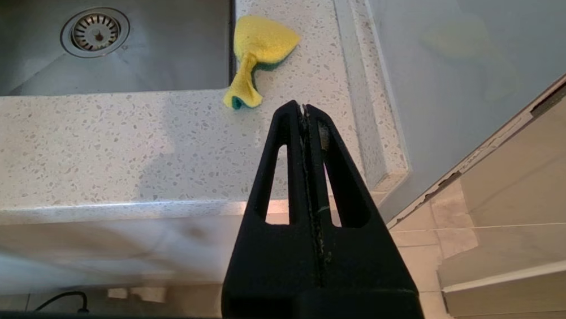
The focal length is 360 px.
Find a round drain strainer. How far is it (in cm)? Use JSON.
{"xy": [96, 29], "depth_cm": 62.0}
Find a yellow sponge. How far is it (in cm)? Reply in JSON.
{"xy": [264, 41], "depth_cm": 29.6}
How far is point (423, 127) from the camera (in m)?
0.21
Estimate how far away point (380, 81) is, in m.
0.25
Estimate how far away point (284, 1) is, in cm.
34.7
